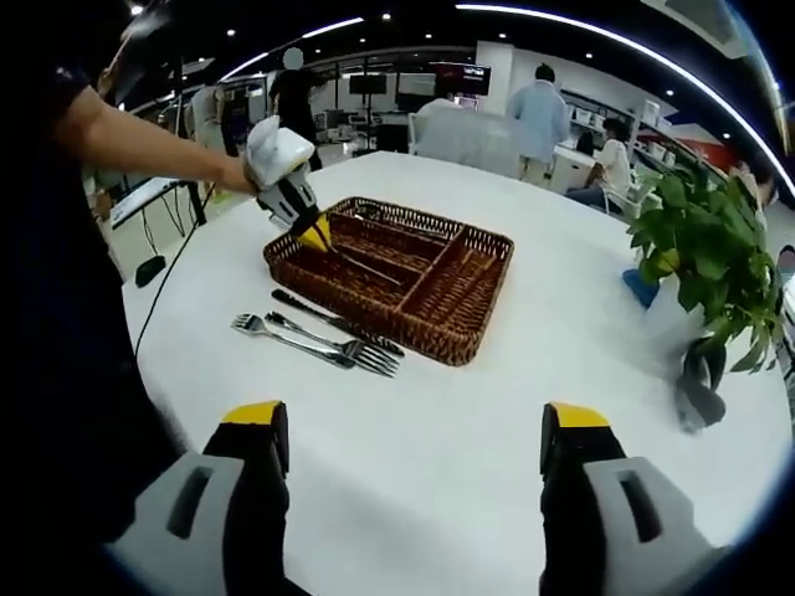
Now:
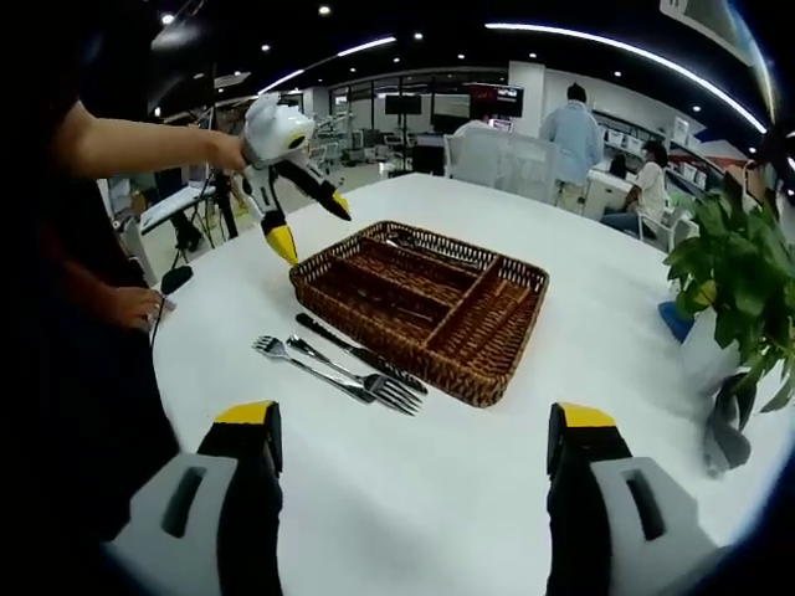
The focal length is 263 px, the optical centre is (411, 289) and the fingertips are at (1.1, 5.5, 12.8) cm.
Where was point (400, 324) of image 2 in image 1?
[373, 293]
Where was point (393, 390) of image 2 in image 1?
[371, 355]
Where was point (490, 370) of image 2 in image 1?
[461, 331]
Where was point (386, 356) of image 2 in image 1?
[362, 323]
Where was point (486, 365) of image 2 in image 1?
[457, 327]
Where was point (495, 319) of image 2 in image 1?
[463, 285]
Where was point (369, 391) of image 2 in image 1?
[348, 356]
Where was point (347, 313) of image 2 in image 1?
[322, 284]
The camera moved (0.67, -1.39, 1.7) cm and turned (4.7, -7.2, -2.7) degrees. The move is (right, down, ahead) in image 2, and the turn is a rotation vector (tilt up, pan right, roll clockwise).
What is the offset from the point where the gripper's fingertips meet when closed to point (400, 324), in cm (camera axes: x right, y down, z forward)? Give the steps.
Same point in image 1: (373, 293)
Lens distortion: too large to triangulate
Depth by eye ≈ 36.4 cm
Right of the camera = (x - centre x) × depth / focal length = (400 - 411) × 36.4 / 263 = -1.5 cm
Down from the camera = (y - centre y) × depth / focal length = (324 - 289) × 36.4 / 263 = 4.8 cm
Offset = (right, down, depth) - fingertips = (-1.5, 4.8, 36.4) - (1.1, 5.5, 12.8) = (-2.6, -0.7, 23.6) cm
Would closing now pinch that exact spot? no
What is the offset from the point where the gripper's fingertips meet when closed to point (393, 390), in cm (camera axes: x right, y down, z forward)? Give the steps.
Same point in image 1: (371, 355)
Lens distortion: too large to triangulate
Depth by eye ≈ 27.7 cm
Right of the camera ≈ -2.0 cm
Down from the camera ≈ 11.3 cm
Offset = (right, down, depth) - fingertips = (-2.0, 11.3, 27.7) - (1.1, 5.5, 12.8) = (-3.1, 5.8, 14.9) cm
Would closing now pinch that exact spot? no
